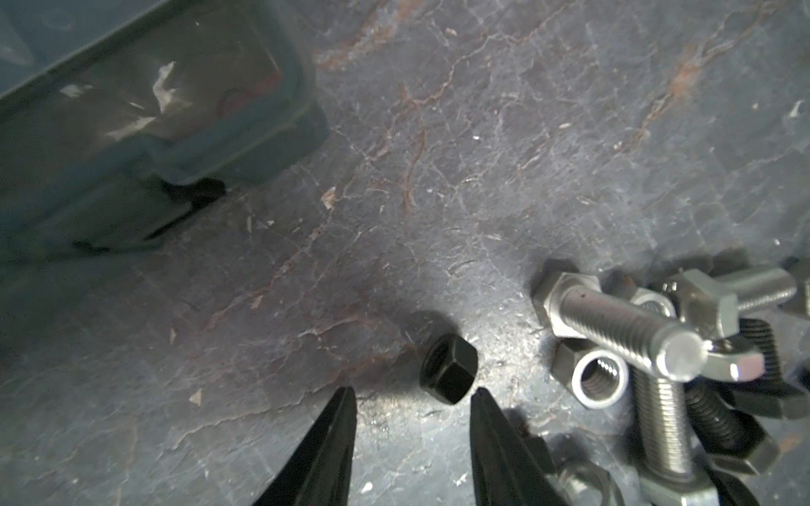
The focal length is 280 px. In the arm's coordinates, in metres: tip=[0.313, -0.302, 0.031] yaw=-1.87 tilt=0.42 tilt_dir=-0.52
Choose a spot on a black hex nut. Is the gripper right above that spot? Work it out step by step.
Black hex nut: pixel (447, 373)
Where the gripper would land: (402, 374)
Offset right in the image ≈ 0.015 m
Offset up in the image ≈ 0.007 m
Image right, in the arm's axes = (cos(yaw), sin(yaw)) = (cos(-1.87), sin(-1.87)) = (-0.295, -0.956)
Image up, in the arm's axes = (-sin(yaw), cos(yaw)) = (0.956, -0.295)
Move = offset right × image right + offset up × image up = 0.015 × (-0.295, -0.956) + 0.007 × (0.956, -0.295) = (0.002, -0.016) m
Target = tip + move = (0.313, -0.302) + (0.002, -0.016) = (0.315, -0.318) m
Length of the move = √(0.002² + (-0.016)²) = 0.016 m
Lined up (within 0.02 m)? 0.016 < 0.02, so yes
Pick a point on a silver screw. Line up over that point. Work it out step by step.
Silver screw: pixel (614, 320)
Where the gripper would land: (402, 374)
Offset right in the image ≈ 0.061 m
Offset up in the image ≈ 0.030 m
Image right, in the arm's axes = (cos(yaw), sin(yaw)) = (cos(-1.87), sin(-1.87)) = (-0.295, -0.956)
Image up, in the arm's axes = (-sin(yaw), cos(yaw)) = (0.956, -0.295)
Move = offset right × image right + offset up × image up = 0.061 × (-0.295, -0.956) + 0.030 × (0.956, -0.295) = (0.011, -0.067) m
Target = tip + move = (0.313, -0.302) + (0.011, -0.067) = (0.324, -0.369) m
Length of the move = √(0.011² + (-0.067)²) = 0.068 m
Already lined up (within 0.02 m)? 0.068 ≥ 0.02, so no
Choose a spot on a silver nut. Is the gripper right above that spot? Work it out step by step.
Silver nut: pixel (599, 378)
Where the gripper would land: (402, 374)
Offset right in the image ≈ 0.082 m
Offset up in the image ≈ -0.003 m
Image right, in the arm's axes = (cos(yaw), sin(yaw)) = (cos(-1.87), sin(-1.87)) = (-0.295, -0.956)
Image up, in the arm's axes = (-sin(yaw), cos(yaw)) = (0.956, -0.295)
Move = offset right × image right + offset up × image up = 0.082 × (-0.295, -0.956) + (-0.003) × (0.956, -0.295) = (-0.027, -0.078) m
Target = tip + move = (0.313, -0.302) + (-0.027, -0.078) = (0.286, -0.380) m
Length of the move = √((-0.027)² + (-0.078)²) = 0.083 m
Lined up (within 0.02 m)? 0.083 ≥ 0.02, so no
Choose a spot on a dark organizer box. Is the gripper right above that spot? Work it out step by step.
Dark organizer box: pixel (152, 109)
Where the gripper would land: (402, 374)
Offset right in the image ≈ -0.087 m
Offset up in the image ≈ 0.096 m
Image right, in the arm's axes = (cos(yaw), sin(yaw)) = (cos(-1.87), sin(-1.87)) = (-0.295, -0.956)
Image up, in the arm's axes = (-sin(yaw), cos(yaw)) = (0.956, -0.295)
Move = offset right × image right + offset up × image up = -0.087 × (-0.295, -0.956) + 0.096 × (0.956, -0.295) = (0.117, 0.055) m
Target = tip + move = (0.313, -0.302) + (0.117, 0.055) = (0.430, -0.247) m
Length of the move = √(0.117² + 0.055²) = 0.129 m
Lined up (within 0.02 m)? 0.129 ≥ 0.02, so no
